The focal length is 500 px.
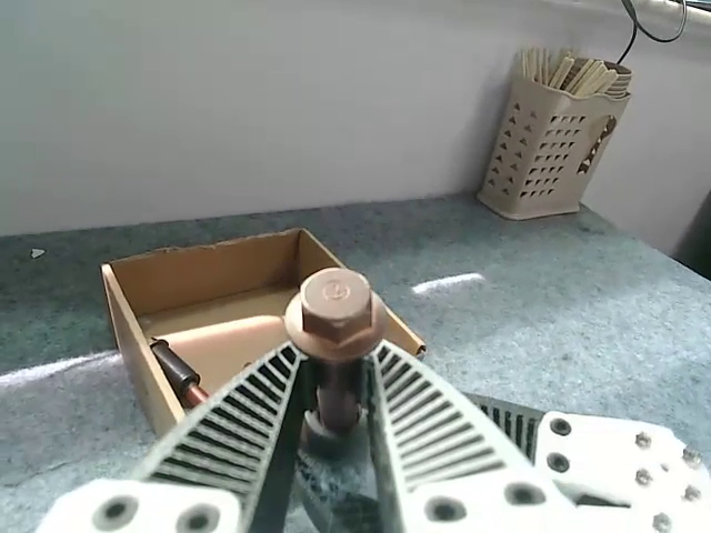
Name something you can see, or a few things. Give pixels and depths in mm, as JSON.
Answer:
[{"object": "copper-coloured bolt", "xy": [332, 317], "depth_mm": 102}, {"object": "beige slotted holder", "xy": [549, 134], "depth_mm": 578}]

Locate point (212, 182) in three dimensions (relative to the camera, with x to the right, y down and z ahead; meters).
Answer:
(-0.135, -0.079, 0.475)

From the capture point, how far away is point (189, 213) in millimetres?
480

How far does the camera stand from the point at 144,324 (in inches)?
13.61

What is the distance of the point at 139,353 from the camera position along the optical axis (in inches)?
10.65

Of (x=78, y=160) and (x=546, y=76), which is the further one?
(x=546, y=76)

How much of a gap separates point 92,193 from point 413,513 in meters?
0.432

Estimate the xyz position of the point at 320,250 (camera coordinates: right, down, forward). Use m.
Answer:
(-0.027, -0.012, 0.384)

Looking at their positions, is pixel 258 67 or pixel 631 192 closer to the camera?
pixel 258 67

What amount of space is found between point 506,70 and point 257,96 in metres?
0.306

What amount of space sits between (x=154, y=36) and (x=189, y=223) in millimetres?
164

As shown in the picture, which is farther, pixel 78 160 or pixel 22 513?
pixel 78 160

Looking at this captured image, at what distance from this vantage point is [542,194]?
0.635 meters

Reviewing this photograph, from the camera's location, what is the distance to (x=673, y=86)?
0.750 metres

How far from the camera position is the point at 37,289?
1.184ft

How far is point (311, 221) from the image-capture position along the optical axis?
523 mm

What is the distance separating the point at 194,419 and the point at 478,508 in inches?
2.12

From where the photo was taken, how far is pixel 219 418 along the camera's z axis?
0.316ft
